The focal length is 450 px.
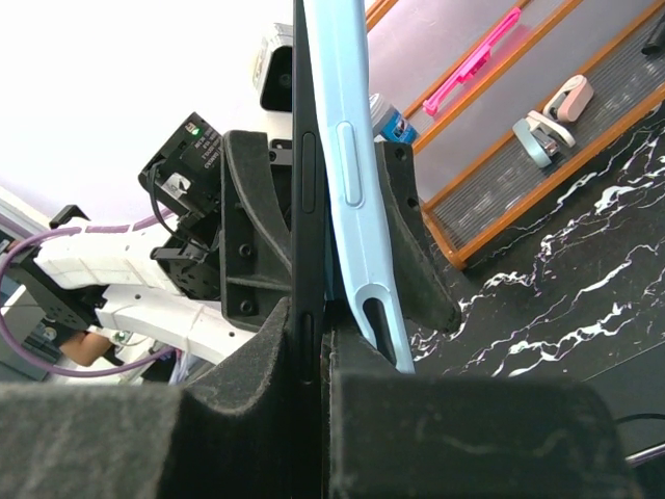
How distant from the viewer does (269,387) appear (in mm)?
76

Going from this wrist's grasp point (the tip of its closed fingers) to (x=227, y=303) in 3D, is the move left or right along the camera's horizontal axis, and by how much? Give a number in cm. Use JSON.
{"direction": "left", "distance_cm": 4.8}

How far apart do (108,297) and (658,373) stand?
20.93 inches

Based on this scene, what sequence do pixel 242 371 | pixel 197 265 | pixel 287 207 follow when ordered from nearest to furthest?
pixel 242 371, pixel 287 207, pixel 197 265

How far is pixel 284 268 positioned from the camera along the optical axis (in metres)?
0.217

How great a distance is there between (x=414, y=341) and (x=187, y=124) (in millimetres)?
392

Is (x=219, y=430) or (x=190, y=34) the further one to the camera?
(x=190, y=34)

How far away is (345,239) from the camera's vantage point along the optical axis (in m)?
0.103

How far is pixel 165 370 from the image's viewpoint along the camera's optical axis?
1.363 m

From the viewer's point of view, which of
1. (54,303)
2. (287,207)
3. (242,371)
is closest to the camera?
(242,371)

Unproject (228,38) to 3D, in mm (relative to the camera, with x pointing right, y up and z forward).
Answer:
(-149, 300, 644)

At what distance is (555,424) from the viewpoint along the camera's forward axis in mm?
31

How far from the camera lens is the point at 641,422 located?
0.316 metres

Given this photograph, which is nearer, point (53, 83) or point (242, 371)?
point (242, 371)

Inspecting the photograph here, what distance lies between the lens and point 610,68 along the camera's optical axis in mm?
597

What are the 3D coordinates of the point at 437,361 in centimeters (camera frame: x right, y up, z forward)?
(12.1, -12.8, 51.5)

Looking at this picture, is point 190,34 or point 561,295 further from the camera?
point 190,34

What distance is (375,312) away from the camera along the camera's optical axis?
0.108 meters

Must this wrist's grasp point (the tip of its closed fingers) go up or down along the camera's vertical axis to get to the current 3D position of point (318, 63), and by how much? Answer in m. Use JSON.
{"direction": "up", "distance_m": 0.059}

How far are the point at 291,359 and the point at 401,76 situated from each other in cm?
64.2

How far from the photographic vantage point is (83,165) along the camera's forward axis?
2.358 feet

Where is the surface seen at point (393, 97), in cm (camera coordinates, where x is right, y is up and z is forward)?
(9.1, 22.8, 67.7)

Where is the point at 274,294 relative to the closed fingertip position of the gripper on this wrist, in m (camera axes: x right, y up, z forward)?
(-0.023, -0.004, 0.079)

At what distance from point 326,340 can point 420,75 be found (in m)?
0.642

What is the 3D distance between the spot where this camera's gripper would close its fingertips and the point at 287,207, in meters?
0.106

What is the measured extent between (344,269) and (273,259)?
0.410 feet

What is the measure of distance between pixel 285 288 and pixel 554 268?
363 millimetres
